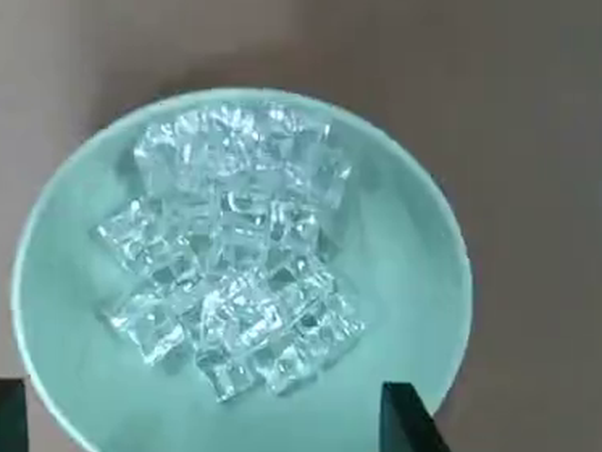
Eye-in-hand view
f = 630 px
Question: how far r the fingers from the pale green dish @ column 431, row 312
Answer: 8 cm.

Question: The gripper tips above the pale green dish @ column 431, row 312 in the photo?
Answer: No.

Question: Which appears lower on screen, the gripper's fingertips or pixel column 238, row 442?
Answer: Pixel column 238, row 442.

